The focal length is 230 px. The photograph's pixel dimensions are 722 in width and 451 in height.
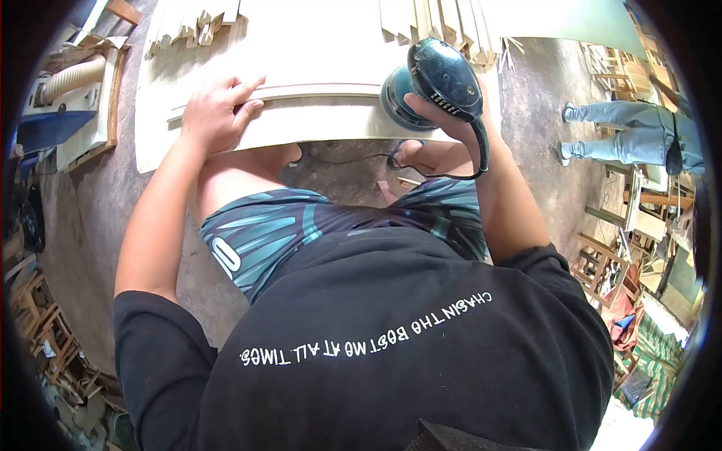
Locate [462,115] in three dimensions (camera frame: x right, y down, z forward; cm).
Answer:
(11.9, -13.1, 21.4)

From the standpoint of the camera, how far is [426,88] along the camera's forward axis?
0.676ft

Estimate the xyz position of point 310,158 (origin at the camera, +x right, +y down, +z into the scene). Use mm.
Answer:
(-175, -296, 874)

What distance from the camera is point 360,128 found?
355mm

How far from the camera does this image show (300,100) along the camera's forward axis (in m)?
0.321

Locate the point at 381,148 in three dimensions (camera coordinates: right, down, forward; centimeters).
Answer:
(11.0, -34.4, 89.9)

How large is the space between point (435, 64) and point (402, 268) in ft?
0.727

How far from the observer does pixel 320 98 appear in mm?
325

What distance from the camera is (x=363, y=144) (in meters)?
0.861

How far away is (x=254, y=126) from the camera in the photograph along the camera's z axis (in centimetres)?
32.2

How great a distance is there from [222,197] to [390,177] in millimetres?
719

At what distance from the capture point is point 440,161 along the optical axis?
0.535 m

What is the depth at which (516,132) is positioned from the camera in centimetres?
95.9

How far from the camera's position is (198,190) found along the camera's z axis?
335 millimetres
